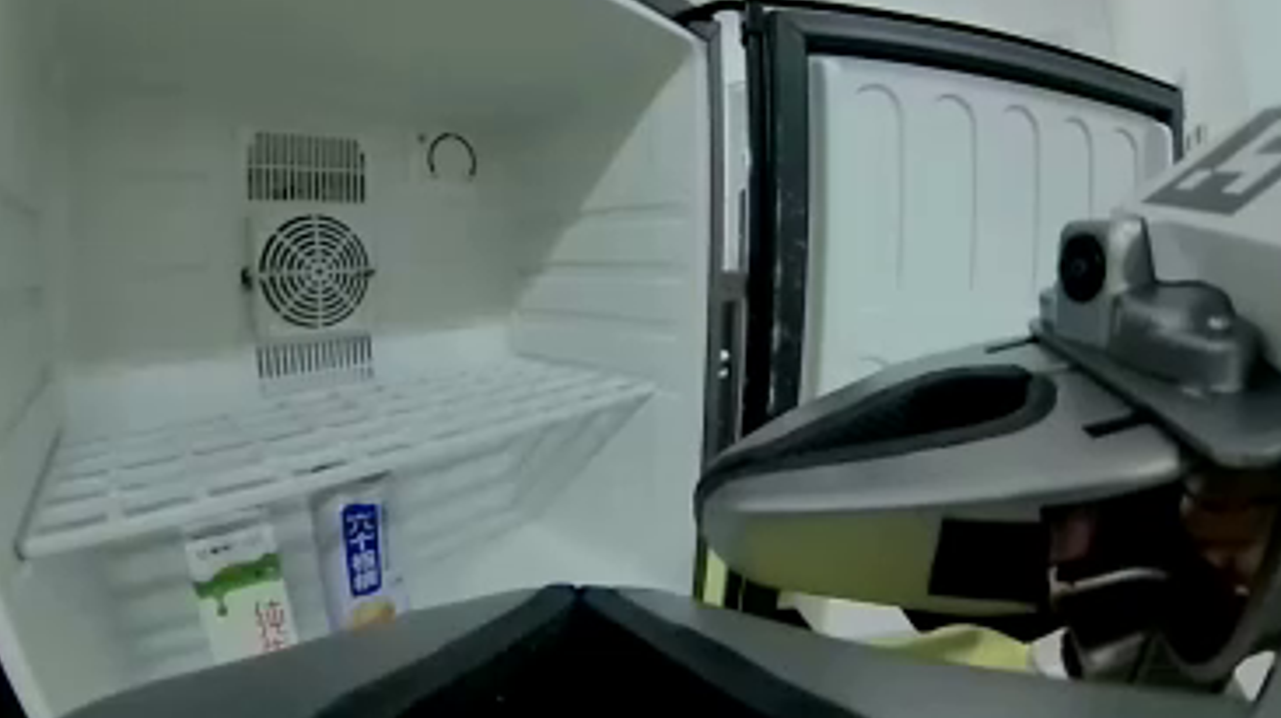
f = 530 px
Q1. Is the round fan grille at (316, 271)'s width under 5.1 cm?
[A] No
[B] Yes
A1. A

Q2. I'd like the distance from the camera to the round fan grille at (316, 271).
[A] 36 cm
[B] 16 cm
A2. A

